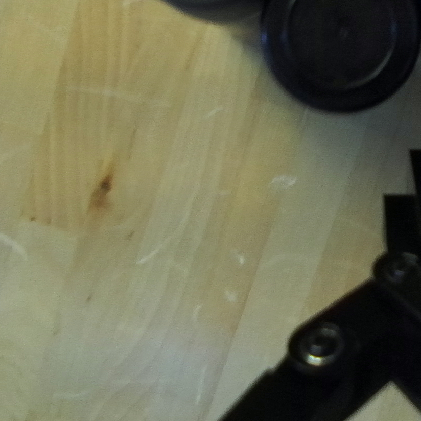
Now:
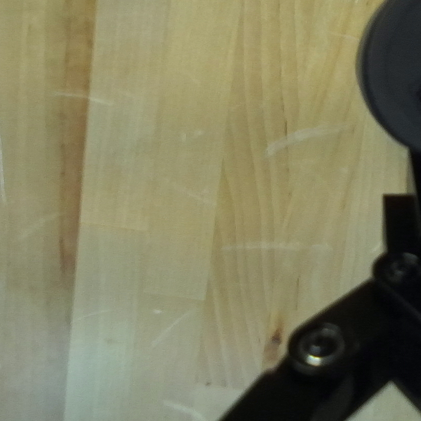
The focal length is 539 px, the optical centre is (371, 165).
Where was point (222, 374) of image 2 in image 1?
[48, 211]
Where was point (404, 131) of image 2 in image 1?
moved
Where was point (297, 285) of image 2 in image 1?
[133, 136]
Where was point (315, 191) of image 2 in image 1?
[162, 48]
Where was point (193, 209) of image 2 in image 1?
[43, 43]
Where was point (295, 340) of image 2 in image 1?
on the gripper
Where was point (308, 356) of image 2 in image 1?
on the gripper
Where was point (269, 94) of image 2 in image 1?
out of view
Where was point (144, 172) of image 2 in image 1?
[2, 0]
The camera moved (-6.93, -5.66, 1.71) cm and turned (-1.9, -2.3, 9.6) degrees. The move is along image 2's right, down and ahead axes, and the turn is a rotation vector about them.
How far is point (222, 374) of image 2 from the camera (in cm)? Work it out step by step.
Same point in image 1: (48, 211)
Lens distortion: small
With the camera's turn undone = (48, 211) rotated by (1.9, 2.3, -9.6) degrees = (88, 242)
Shift in x = 88 - 222 = -134 px
Pixels from centre = 88 - 371 = -283 px
Depth = (focal length * move right - pixels from centre * move ahead) / shift = (539 * (-6.93) - (-283) * 1.71) / (-134) = (-3735.27 - (-483.93)) / (-134) = -3251.34 / (-134) = 24.3 cm
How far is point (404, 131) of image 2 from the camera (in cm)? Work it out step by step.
Same point in image 1: it moved, so can't triangulate
Depth ~ 11.6 cm
